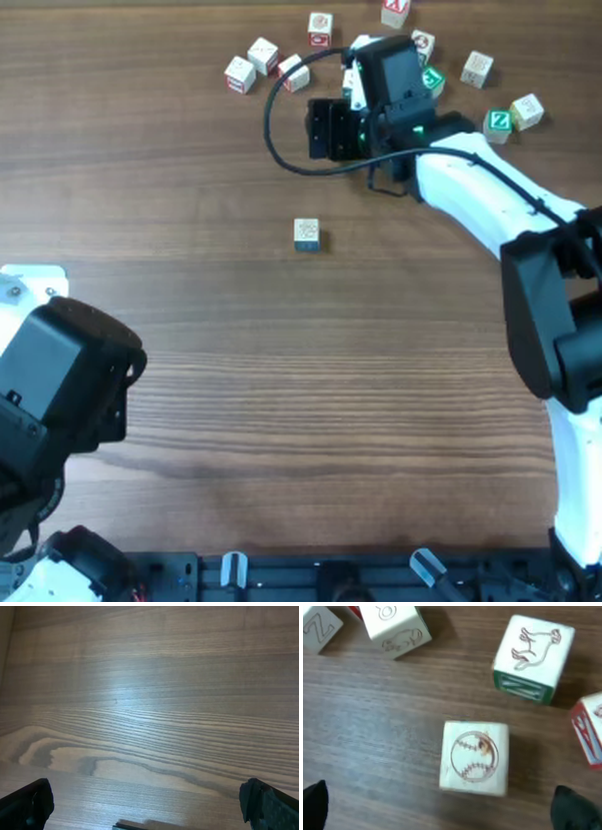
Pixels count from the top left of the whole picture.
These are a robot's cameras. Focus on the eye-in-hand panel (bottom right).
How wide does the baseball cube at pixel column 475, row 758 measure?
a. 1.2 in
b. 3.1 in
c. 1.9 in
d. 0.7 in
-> a.
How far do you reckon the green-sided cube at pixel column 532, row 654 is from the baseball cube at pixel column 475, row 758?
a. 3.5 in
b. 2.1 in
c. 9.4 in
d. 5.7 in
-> b.
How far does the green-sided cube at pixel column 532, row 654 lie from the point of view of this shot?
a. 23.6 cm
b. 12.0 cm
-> b.
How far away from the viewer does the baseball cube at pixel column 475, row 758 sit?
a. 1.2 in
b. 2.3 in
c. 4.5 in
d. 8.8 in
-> c.
